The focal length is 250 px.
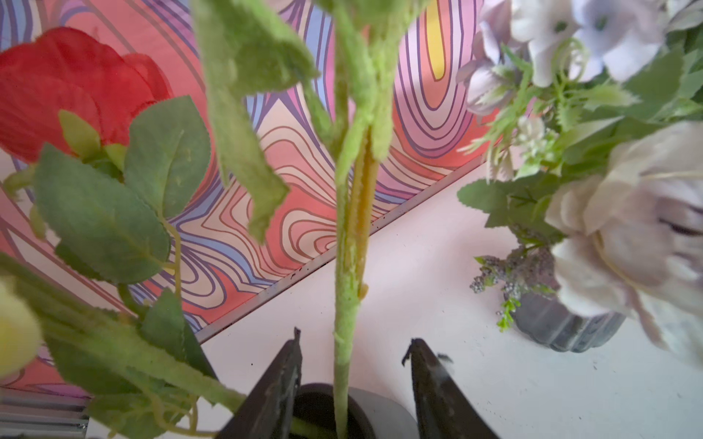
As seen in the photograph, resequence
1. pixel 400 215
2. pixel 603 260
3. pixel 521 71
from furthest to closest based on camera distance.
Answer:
pixel 400 215 → pixel 521 71 → pixel 603 260

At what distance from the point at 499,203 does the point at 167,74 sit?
1.010ft

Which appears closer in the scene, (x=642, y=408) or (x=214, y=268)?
(x=642, y=408)

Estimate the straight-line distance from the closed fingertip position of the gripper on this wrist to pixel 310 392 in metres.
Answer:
0.06

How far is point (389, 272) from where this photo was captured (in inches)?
15.66

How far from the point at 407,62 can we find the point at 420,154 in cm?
15.2

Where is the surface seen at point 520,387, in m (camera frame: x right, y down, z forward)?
(0.186, 0.180, 0.274)

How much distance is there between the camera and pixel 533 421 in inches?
10.04

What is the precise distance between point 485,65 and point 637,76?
0.06 meters

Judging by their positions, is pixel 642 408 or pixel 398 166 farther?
pixel 398 166

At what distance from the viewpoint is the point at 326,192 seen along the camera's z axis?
0.40m

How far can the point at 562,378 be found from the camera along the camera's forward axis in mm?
269

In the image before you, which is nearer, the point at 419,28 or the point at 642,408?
the point at 642,408

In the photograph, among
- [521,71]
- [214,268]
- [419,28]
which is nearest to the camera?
[521,71]

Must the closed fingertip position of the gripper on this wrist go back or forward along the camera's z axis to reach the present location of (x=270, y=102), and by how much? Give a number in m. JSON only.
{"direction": "forward", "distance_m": 0.202}

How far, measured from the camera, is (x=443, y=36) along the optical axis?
352 millimetres

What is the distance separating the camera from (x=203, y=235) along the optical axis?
34.5 centimetres

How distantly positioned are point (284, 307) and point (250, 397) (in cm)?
36.1

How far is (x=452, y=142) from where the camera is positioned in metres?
0.48

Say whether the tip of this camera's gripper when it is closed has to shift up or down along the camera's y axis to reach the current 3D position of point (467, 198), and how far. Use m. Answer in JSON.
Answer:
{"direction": "up", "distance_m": 0.059}

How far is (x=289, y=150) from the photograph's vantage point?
339 millimetres

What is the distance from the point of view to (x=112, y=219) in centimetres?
9.8

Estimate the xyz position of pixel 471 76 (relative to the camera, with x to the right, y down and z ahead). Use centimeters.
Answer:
(5.9, -6.5, 12.2)

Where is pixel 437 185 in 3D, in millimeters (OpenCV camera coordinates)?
(172, -58, 500)

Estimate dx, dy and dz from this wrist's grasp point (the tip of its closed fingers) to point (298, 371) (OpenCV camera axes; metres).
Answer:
(-0.022, 0.009, 0.005)

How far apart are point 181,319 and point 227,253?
0.29 m

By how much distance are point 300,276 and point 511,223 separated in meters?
0.38
